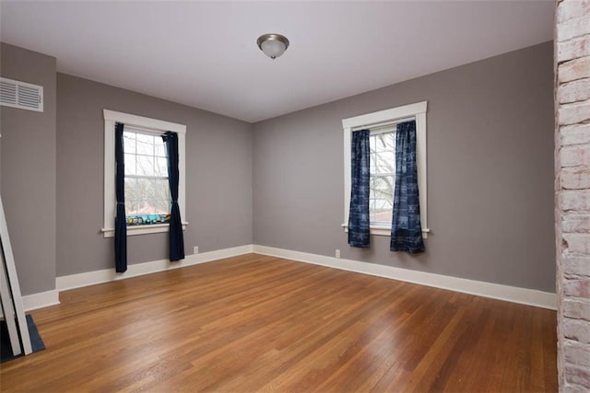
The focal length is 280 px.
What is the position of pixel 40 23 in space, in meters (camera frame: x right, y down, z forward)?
(-2.27, -1.54, 2.45)

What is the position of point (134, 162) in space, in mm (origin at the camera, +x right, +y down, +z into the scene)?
(-2406, -510, 4117)

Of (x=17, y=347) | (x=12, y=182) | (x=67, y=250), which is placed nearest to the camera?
(x=17, y=347)

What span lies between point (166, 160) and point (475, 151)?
171 inches

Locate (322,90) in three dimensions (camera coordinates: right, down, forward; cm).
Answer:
(40, -155, 403)

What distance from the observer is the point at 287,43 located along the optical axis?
2754mm

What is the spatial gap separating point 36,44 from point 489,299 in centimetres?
543

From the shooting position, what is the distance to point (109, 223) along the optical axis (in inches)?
148

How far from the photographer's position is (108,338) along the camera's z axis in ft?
7.22

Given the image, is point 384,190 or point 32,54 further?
point 384,190

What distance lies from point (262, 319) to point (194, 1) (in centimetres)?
276

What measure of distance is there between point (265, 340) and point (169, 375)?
0.70 m

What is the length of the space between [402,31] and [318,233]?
3056mm

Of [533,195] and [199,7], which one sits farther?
[533,195]

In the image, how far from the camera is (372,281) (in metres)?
3.69

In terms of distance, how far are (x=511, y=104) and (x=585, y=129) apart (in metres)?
2.44

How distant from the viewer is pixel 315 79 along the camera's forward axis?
365 cm

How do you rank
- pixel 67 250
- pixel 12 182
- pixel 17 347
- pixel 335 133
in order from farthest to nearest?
pixel 335 133 > pixel 67 250 > pixel 12 182 > pixel 17 347

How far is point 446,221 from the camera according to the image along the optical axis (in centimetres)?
339

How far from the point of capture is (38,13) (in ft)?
7.63

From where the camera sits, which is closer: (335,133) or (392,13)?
(392,13)

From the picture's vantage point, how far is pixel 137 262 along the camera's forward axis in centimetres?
402

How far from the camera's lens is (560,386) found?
3.82 ft
